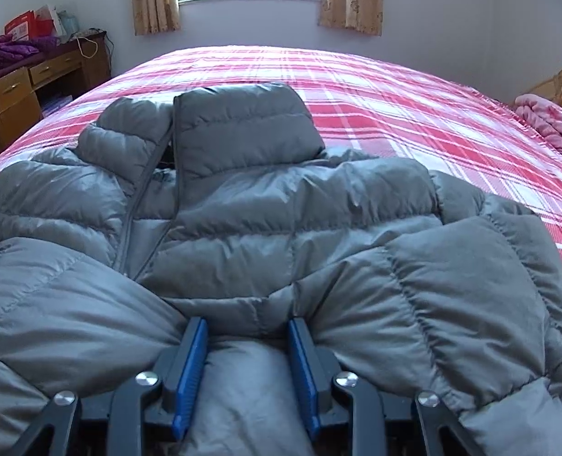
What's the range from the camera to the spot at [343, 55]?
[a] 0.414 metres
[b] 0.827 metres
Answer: b
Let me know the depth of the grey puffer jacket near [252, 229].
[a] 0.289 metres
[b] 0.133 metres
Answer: b
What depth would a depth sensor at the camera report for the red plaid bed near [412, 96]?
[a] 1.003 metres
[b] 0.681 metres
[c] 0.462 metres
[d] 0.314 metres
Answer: c
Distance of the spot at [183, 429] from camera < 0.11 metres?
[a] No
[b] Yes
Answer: b
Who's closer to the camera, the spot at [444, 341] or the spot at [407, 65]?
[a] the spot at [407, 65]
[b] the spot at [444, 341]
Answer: b
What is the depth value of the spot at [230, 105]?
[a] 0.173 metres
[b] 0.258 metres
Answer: a
